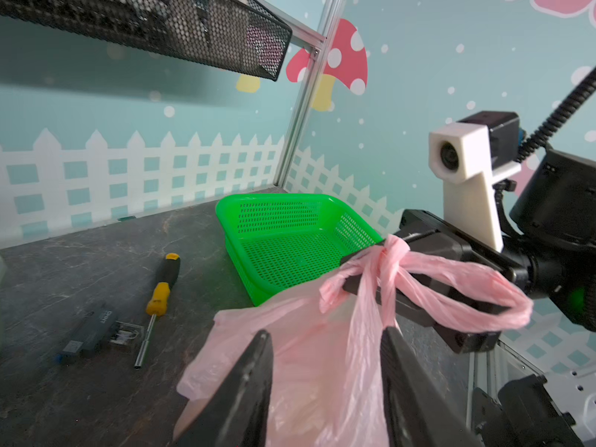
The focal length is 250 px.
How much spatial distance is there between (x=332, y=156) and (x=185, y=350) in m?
0.622

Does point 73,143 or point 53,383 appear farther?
point 73,143

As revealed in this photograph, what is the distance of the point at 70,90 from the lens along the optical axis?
41.7cm

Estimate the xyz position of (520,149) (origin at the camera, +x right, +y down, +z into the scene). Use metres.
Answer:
(0.155, -0.048, 0.156)

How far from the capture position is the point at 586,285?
0.168 metres

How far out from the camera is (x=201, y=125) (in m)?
0.605

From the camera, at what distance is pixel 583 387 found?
0.301 meters

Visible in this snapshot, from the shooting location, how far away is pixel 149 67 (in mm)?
471

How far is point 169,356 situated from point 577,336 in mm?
841

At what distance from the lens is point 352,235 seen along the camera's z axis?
27.31 inches

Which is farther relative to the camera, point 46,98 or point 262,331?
point 46,98

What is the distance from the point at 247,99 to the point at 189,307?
48.6 centimetres

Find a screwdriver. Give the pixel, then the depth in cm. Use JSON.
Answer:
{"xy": [162, 286], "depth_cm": 42.6}

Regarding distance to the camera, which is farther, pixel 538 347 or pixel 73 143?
pixel 538 347

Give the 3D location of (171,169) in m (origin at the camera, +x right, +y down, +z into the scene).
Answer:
(-0.289, -0.118, 0.612)

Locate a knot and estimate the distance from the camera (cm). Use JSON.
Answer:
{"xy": [391, 247], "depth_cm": 15.6}

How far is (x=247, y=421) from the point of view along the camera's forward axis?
74mm

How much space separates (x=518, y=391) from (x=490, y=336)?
32.5 cm

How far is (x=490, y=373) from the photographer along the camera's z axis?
0.520 m
